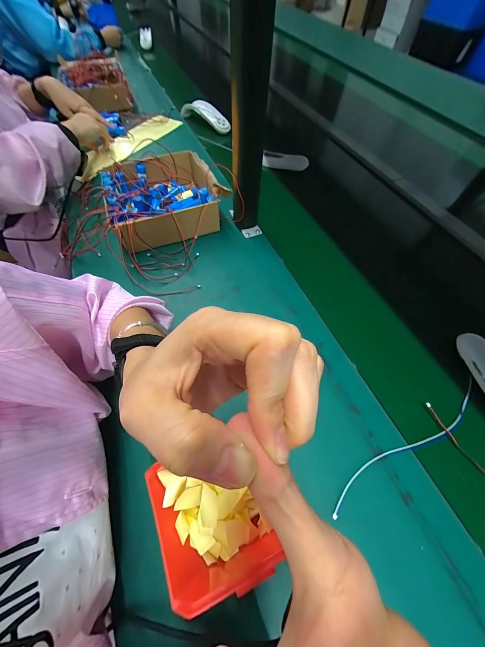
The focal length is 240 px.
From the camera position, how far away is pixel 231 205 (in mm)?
531

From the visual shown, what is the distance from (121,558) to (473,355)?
0.557 meters

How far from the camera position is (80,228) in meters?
0.455

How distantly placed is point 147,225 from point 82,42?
95.0cm

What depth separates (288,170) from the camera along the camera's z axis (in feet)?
2.176

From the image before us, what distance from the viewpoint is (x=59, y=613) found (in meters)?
0.170

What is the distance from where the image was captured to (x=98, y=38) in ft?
3.102

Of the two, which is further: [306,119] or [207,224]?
[306,119]

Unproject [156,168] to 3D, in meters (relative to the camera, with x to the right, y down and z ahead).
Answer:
(-0.188, -0.340, 0.516)

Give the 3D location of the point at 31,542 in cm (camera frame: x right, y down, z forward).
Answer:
(-15.8, 16.4, 17.6)

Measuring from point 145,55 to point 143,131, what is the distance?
684mm

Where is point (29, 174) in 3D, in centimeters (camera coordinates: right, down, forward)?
(-39.1, -27.4, 43.2)

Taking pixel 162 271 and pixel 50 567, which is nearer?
pixel 50 567

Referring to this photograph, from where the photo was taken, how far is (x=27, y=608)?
15.7 cm

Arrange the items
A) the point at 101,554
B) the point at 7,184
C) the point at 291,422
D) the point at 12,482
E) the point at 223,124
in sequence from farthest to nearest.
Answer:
the point at 223,124 > the point at 7,184 > the point at 101,554 > the point at 12,482 > the point at 291,422

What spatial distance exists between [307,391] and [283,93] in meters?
0.972

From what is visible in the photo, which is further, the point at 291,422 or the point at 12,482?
the point at 12,482

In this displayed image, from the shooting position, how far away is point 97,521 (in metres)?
0.222

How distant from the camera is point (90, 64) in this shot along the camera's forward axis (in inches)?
27.56

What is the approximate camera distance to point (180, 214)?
44.1 centimetres

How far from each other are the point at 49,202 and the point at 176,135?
1.358 feet

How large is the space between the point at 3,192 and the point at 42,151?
107 millimetres

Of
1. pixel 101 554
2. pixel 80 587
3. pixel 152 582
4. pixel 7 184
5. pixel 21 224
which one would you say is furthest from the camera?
pixel 21 224
